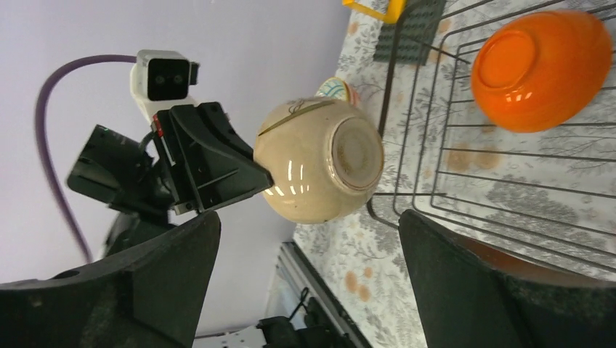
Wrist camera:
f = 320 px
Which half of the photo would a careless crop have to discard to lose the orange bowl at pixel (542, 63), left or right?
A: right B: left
A: right
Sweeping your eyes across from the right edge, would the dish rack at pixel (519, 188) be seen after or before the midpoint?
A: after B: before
B: before
